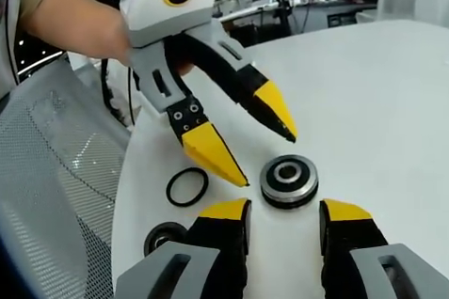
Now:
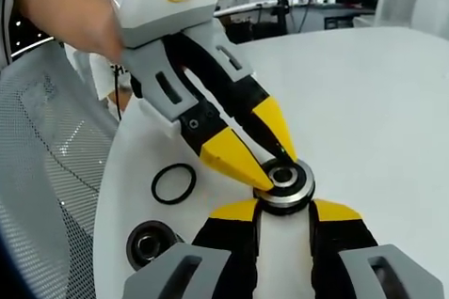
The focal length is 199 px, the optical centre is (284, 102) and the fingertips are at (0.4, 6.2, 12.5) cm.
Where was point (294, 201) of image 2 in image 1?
[299, 196]
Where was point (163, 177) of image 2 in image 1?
[177, 181]
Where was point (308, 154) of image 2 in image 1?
[311, 150]
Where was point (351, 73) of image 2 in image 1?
[354, 70]
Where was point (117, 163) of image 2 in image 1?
[132, 168]
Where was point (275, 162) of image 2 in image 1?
[281, 159]
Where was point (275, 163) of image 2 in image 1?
[281, 160]
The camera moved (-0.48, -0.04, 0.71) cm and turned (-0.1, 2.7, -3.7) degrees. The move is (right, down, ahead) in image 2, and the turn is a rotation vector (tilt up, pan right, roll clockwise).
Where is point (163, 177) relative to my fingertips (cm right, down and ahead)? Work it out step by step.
Same point in image 1: (177, 181)
Lens distortion: too large to triangulate
Depth ≈ 14.6 cm
Right of the camera ≈ -10.8 cm
Down from the camera ≈ 6.7 cm
From the fingertips = (right, down, depth) - fingertips = (-10.8, 6.7, 14.6) - (0.4, 6.2, 12.5) = (-11.2, 0.5, 2.1) cm
If I closed now, would that point be between the fingertips? no
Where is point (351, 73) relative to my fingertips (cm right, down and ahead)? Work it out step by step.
Same point in image 1: (354, 70)
Lens distortion: small
With the camera's turn undone = (354, 70) rotated by (0.1, -2.7, 3.7) degrees = (346, 74)
Disparity in x = 346 - 351 = -5 px, too small to triangulate
Depth ≈ 32.2 cm
Right of the camera ≈ 11.4 cm
Down from the camera ≈ -4.9 cm
From the fingertips = (right, down, depth) - fingertips = (11.4, -4.9, 32.2) - (0.4, 6.2, 12.5) = (11.0, -11.1, 19.7) cm
If I closed now, would that point be between the fingertips? no
